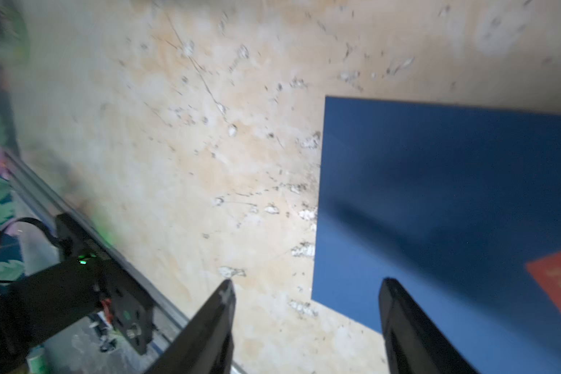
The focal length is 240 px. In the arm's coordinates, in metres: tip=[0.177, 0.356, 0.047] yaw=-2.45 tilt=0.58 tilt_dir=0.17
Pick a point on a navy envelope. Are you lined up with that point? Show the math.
Navy envelope: pixel (470, 175)
Going straight down, the gripper lands at: (335, 246)
Error right in the image ≈ 0.054 m
Error up in the image ≈ 0.043 m
Image right, in the arm's axes = (cos(yaw), sin(yaw)) = (cos(-2.45), sin(-2.45)) = (-0.770, -0.638)
Image up, in the arm's axes = (-sin(yaw), cos(yaw)) = (0.638, -0.770)
Move = error right × image right + error up × image up = 0.054 × (-0.770, -0.638) + 0.043 × (0.638, -0.770) = (-0.014, -0.068) m
Target = tip + move = (0.177, 0.356) + (-0.014, -0.068) = (0.163, 0.288) m
Distance to move = √((-0.014)² + (-0.068)²) = 0.069 m
Lined up (within 0.02 m)? 0.069 ≥ 0.02, so no
